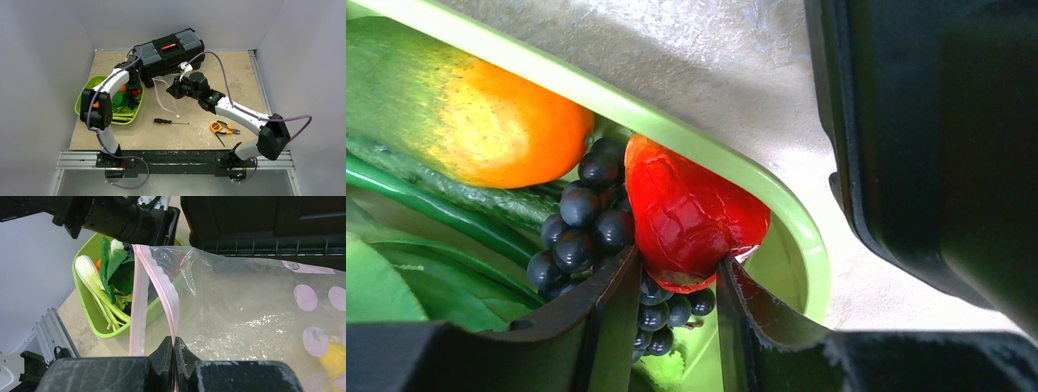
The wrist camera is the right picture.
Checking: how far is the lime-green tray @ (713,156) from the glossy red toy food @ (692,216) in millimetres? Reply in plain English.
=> Around 26 millimeters, point to point.
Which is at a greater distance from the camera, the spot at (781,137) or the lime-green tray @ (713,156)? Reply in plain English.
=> The spot at (781,137) is farther.
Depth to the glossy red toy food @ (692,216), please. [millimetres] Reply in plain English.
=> Approximately 126 millimeters.
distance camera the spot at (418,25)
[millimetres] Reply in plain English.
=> 101 millimeters, roughly.
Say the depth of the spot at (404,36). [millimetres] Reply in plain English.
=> 135 millimeters, roughly.
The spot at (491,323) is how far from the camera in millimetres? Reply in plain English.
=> Depth: 134 millimeters.
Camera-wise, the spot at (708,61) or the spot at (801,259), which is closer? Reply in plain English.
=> Looks like the spot at (801,259).
